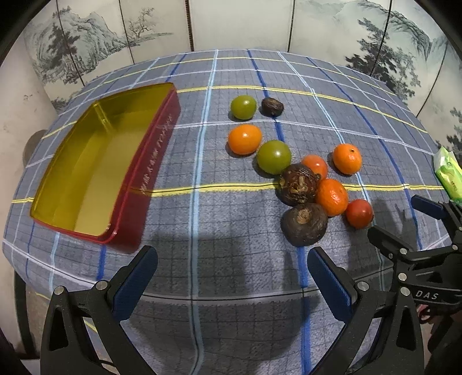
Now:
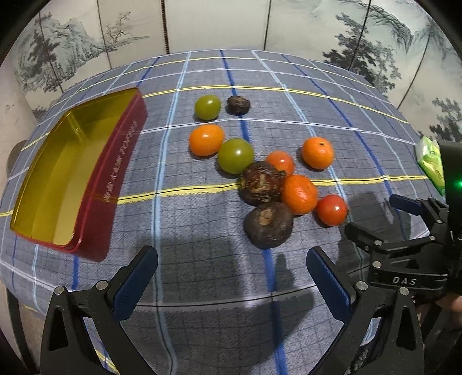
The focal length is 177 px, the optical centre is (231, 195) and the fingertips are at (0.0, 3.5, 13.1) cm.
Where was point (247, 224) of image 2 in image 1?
[285, 222]
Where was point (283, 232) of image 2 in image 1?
[319, 231]
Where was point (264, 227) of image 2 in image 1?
[302, 226]
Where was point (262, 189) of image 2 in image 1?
[301, 190]
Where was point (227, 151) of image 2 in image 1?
[267, 151]
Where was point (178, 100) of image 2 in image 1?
[211, 98]
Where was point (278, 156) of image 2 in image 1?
[313, 159]
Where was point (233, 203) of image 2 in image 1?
[271, 202]
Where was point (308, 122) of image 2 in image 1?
[337, 127]
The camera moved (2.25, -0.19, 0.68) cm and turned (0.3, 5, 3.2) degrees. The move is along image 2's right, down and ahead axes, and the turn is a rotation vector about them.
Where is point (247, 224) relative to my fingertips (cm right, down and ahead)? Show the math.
In image 1: (285, 222)
Lens distortion: too large to triangulate
Depth ≈ 14.9 cm
Right of the camera = (x − centre x) × depth / focal length = (247 − 231) × 14.9 / 177 = 1.3 cm
Down from the camera = (y − centre y) × depth / focal length = (224 − 195) × 14.9 / 177 = 2.4 cm
From the fingertips = (right, down, depth) − fingertips = (1.3, 2.4, 14.9) − (0.0, 3.5, 13.1) = (1.3, -1.1, 1.8) cm
Between the fingers? no
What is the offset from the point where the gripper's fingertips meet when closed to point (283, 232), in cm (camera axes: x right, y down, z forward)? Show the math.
In image 1: (319, 231)
Lens distortion: too large to triangulate
Depth ≈ 13.2 cm
Right of the camera ≈ 4.0 cm
Down from the camera ≈ 2.9 cm
From the fingertips = (right, down, depth) − fingertips = (4.0, 2.9, 13.2) − (0.0, 3.5, 13.1) = (4.0, -0.6, 0.1) cm
Between the fingers? maybe
